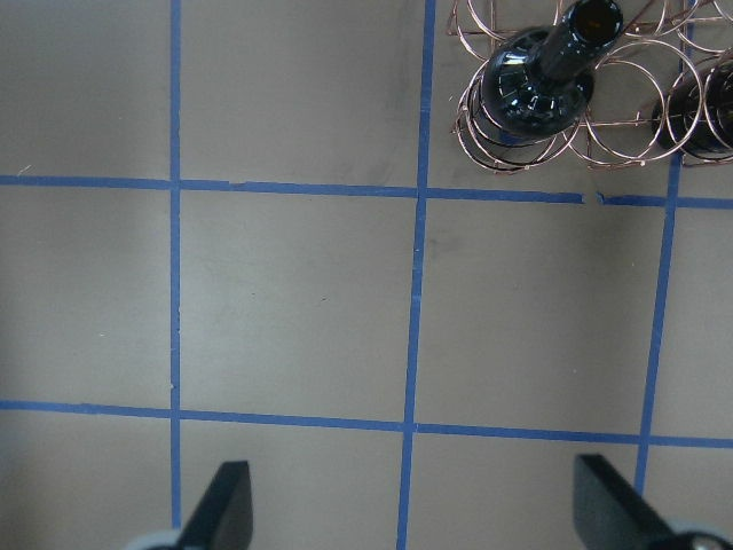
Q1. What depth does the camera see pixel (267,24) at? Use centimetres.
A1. About 50.2 centimetres.

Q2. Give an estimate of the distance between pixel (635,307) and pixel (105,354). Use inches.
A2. About 21.3 inches.

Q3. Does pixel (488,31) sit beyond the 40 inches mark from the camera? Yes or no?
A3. No.

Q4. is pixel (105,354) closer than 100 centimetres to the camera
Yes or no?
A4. Yes.

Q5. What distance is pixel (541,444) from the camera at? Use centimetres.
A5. About 54.3 centimetres.

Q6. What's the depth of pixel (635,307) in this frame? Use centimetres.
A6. About 52.0 centimetres.

